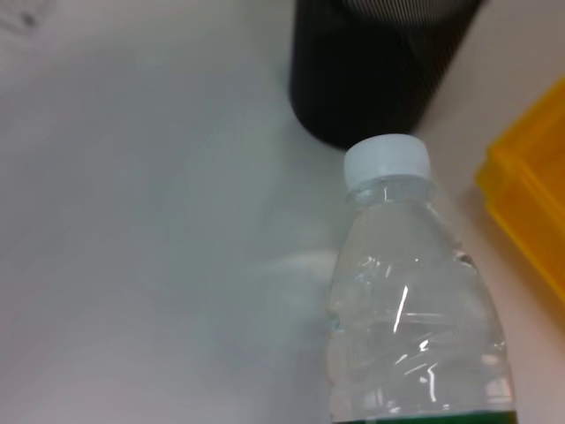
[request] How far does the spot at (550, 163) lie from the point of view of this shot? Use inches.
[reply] 11.8 in
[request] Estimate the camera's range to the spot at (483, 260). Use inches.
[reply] 11.2 in
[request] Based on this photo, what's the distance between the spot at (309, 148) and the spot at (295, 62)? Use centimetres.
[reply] 4.9 cm
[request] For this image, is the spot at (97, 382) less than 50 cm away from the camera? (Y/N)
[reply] Y
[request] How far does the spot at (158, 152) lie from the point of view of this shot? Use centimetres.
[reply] 29.7 cm
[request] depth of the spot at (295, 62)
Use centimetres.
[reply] 27.7 cm
